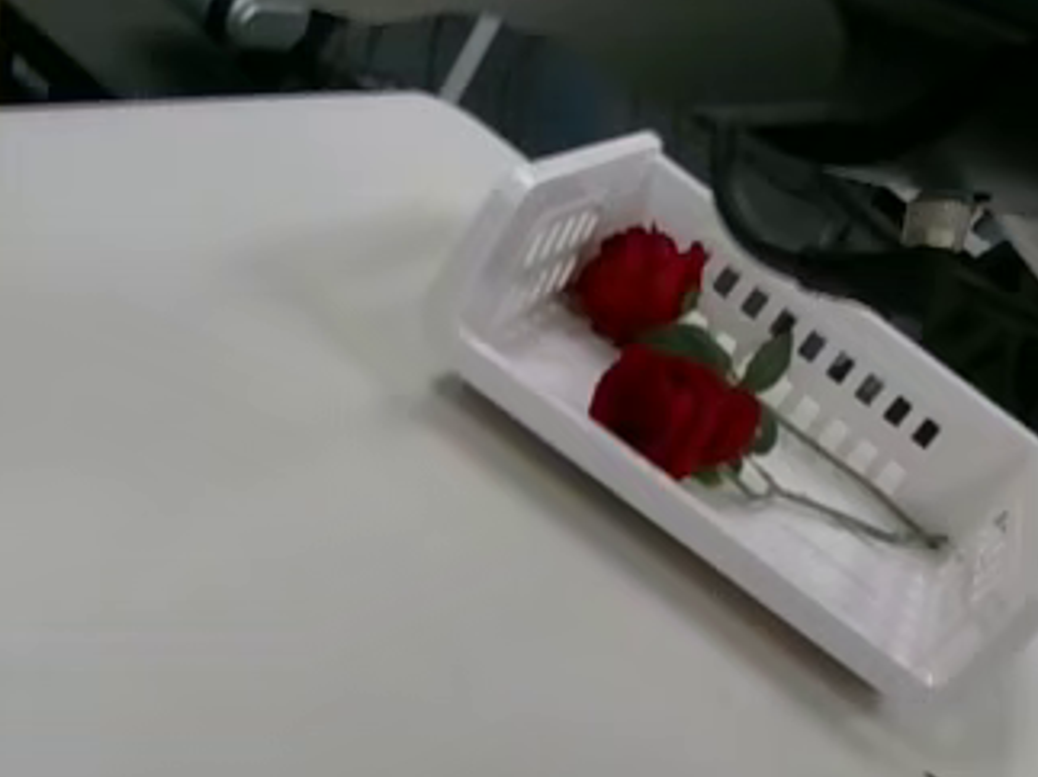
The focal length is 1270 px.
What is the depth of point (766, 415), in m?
0.763
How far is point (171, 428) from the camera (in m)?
0.536
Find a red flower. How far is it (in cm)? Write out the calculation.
Pixel: (679, 415)
Opposite edges: (610, 370), (743, 455)
Apparent size = √((743 − 610)² + (455 − 370)²) = 158 px
Real size ≈ 8.8 cm
Depth = focal length × real size / apparent size = 1270 × 8.8 / 158 = 70.7 cm
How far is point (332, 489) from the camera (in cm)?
56.7
